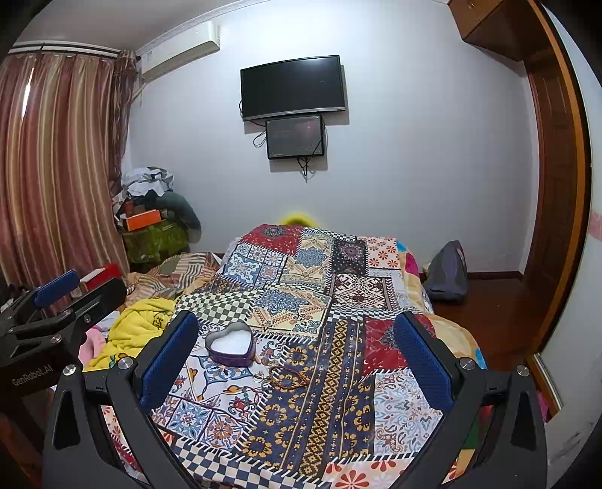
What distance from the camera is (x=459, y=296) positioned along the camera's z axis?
127.4 cm

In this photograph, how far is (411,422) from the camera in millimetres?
219

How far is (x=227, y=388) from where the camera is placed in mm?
340

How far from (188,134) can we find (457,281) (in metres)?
2.37

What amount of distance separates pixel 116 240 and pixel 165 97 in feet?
4.51

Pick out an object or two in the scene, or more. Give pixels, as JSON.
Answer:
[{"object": "red beaded bracelet", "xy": [288, 378]}]

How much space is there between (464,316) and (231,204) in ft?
6.37

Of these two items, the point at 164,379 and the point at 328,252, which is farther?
the point at 328,252

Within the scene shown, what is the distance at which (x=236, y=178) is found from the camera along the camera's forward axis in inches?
67.74

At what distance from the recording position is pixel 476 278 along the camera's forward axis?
1.54 meters

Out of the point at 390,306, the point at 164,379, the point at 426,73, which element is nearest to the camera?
the point at 164,379

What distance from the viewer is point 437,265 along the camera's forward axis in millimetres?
1450

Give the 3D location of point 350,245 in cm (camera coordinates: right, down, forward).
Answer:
(23.9, -1.5, 94.6)

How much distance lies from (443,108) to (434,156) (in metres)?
0.40

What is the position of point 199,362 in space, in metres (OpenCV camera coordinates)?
(-0.182, 0.221, 0.390)

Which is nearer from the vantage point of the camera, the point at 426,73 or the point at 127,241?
the point at 426,73

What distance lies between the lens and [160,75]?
150.7 cm

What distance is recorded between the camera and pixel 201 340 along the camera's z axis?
45.4 centimetres
